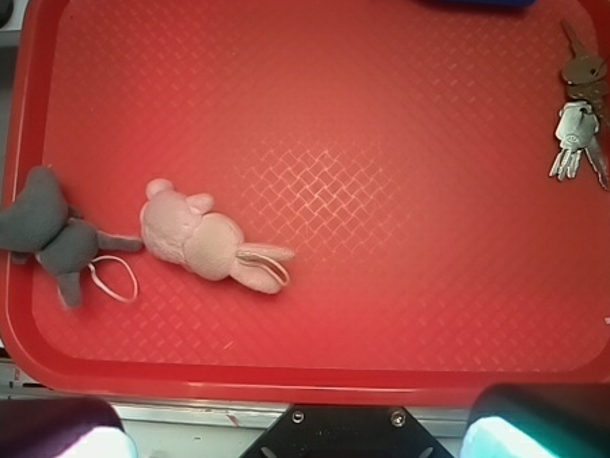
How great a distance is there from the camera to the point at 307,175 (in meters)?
0.303

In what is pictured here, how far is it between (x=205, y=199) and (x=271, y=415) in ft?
0.473

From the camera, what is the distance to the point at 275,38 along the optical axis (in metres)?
0.319

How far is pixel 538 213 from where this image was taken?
0.298 metres

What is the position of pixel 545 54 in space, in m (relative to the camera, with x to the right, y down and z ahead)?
(0.167, -0.121, 0.315)

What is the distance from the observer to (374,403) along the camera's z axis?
271mm

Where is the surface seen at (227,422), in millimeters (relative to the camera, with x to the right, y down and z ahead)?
(-51, 126, 280)

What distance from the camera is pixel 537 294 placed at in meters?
0.290

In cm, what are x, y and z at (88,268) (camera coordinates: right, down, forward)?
(-14.7, 2.6, 29.4)

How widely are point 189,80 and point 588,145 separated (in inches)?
10.80

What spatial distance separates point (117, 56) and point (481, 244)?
285 millimetres

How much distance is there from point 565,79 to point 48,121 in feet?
1.185

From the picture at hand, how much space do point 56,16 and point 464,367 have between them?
0.379 meters

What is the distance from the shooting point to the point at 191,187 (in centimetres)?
30.2

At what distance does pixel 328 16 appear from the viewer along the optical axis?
321 millimetres

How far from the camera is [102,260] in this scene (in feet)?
0.966

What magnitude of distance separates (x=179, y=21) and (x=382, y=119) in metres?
0.162

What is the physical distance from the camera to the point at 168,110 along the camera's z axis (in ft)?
1.022
